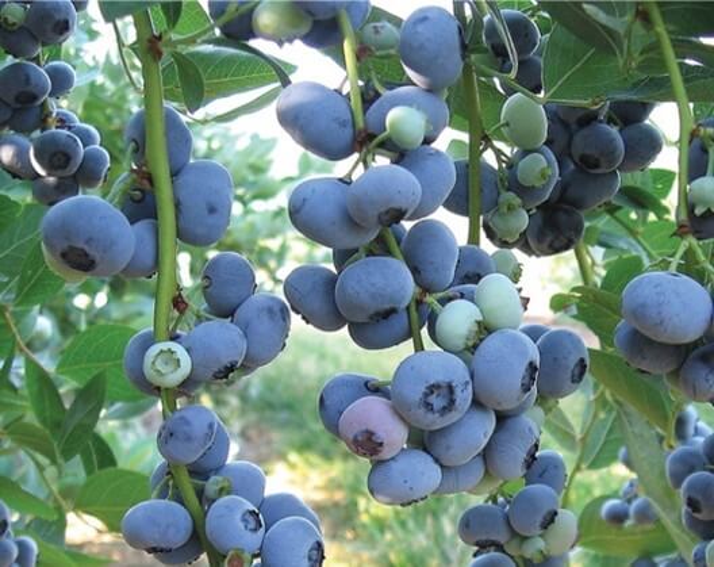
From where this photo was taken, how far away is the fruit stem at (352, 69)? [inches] 12in
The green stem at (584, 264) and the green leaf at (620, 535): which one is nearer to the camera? the green stem
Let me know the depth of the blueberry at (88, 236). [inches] 12in
